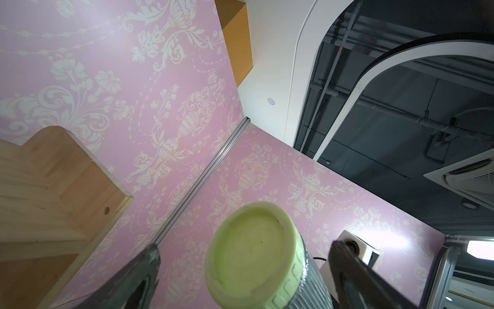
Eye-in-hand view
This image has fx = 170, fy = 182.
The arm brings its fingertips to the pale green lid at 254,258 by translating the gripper 0.7 cm right, 4.1 cm down and 2.2 cm forward.
